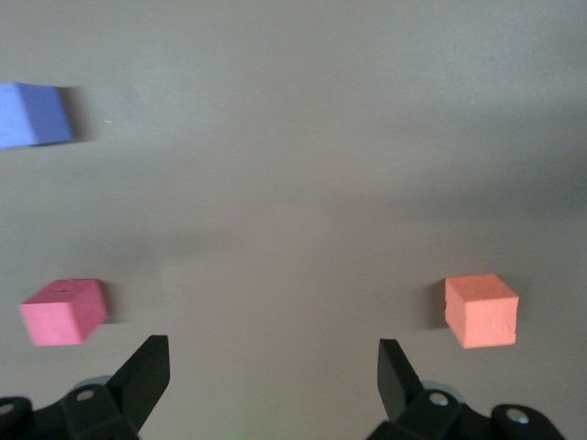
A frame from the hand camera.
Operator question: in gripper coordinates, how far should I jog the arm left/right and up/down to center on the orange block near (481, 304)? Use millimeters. Right 217 mm; down 48 mm.
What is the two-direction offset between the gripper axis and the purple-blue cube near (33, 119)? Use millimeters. Left 256 mm; up 150 mm.
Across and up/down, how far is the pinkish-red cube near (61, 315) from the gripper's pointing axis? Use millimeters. Left 269 mm; down 69 mm.
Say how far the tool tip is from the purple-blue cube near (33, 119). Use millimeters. Approximately 361 mm.
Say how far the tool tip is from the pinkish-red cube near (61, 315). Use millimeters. Approximately 373 mm.
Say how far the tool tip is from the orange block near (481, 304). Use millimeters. Approximately 318 mm.
